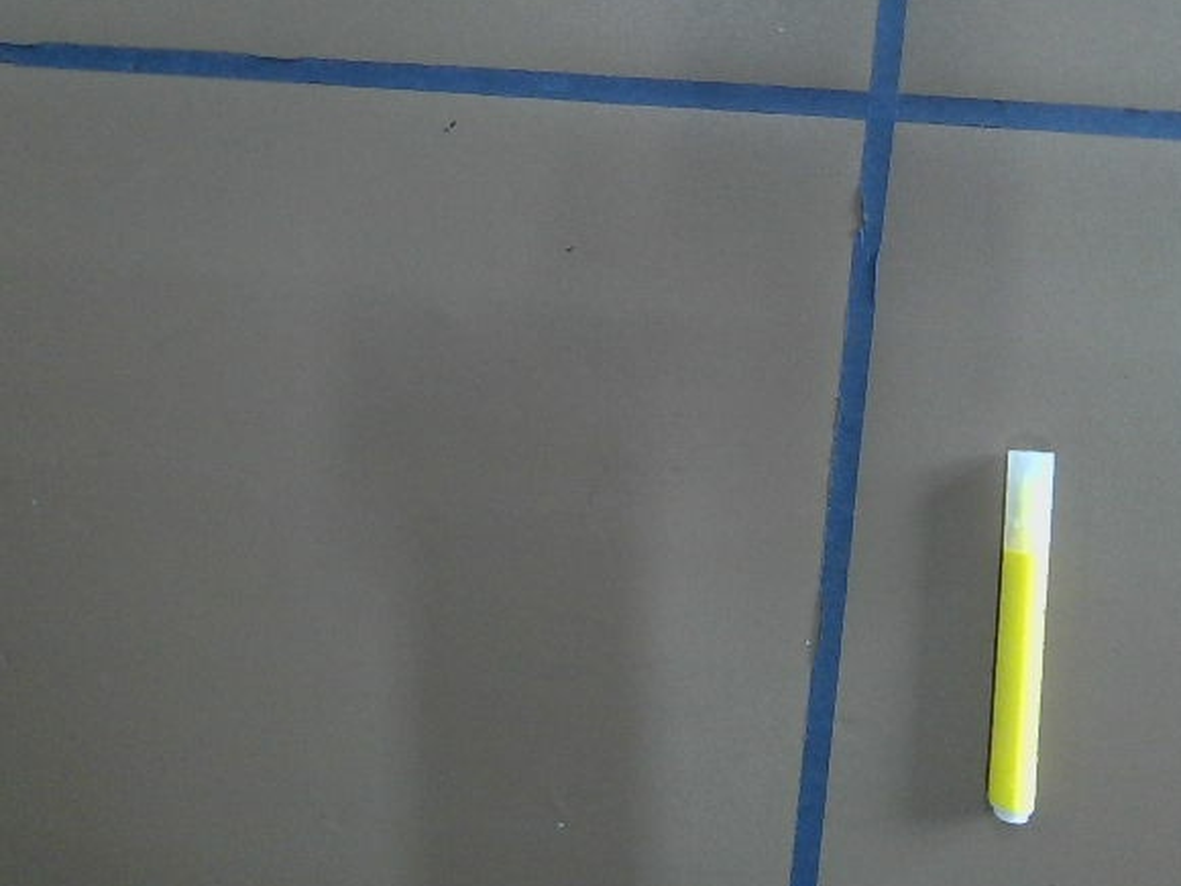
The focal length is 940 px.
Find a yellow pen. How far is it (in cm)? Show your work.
Position in the image: (1029, 481)
Opposite edges: (1010, 821), (1031, 451)
Span in the image = sqrt((1031 - 1010)**2 + (821 - 451)**2) = 371 px
Real span ~ 13.2 cm
Distance = focal length * real span / span in the image = 940 * 13.2 / 371 = 33.4 cm
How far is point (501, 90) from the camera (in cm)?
35.3
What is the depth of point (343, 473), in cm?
36.2
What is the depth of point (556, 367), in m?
0.354
